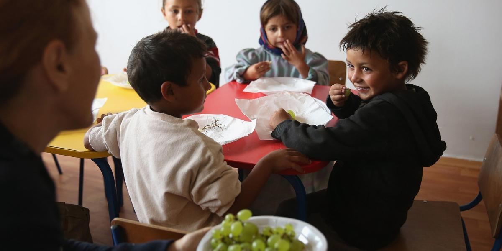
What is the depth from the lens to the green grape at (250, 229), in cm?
62.7
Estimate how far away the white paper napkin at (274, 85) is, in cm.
208.8
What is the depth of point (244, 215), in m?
0.639
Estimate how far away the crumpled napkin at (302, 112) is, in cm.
173.4
